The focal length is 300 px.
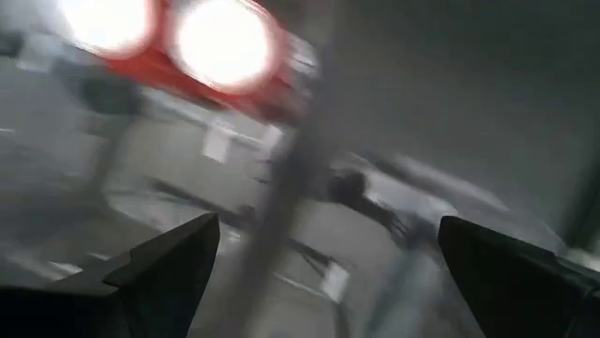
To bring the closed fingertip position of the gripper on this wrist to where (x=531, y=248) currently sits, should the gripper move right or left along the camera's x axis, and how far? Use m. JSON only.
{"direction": "right", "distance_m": 0.050}

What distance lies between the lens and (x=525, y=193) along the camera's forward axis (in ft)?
0.972

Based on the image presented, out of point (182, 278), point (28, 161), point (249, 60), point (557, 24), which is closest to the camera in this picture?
point (182, 278)

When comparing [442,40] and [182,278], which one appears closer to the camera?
[182,278]

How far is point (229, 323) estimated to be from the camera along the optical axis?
1.049ft

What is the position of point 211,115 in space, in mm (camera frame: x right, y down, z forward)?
(-90, -56, 304)

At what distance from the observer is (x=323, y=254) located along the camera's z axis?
1.017ft

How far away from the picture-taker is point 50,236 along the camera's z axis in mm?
322

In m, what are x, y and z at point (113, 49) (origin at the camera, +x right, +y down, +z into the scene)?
(-0.108, -0.070, 0.174)

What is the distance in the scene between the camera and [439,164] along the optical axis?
0.978 ft

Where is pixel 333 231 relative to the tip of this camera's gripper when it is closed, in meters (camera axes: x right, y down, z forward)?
(0.022, 0.043, 0.198)

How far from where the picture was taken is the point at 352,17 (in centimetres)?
29.1

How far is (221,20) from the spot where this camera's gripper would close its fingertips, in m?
0.132

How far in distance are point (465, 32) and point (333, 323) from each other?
1.042ft

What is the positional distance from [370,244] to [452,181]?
10.2cm

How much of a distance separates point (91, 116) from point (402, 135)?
316 millimetres

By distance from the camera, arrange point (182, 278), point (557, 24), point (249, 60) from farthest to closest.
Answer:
point (557, 24)
point (249, 60)
point (182, 278)

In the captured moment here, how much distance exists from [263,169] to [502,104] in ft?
0.790

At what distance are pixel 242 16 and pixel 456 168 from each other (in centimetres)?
24.1

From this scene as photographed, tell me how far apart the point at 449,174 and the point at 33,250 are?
44.4cm

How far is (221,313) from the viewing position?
1.047 feet

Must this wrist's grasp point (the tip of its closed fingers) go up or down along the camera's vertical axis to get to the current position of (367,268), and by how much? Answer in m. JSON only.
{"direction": "down", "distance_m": 0.082}

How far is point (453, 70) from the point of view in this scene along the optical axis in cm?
29.1

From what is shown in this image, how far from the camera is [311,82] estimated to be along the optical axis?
29.7 cm

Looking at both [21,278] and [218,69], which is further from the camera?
[21,278]

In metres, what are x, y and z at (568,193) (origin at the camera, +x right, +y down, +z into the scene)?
(0.263, 0.023, 0.294)

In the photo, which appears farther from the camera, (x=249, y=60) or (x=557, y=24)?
(x=557, y=24)
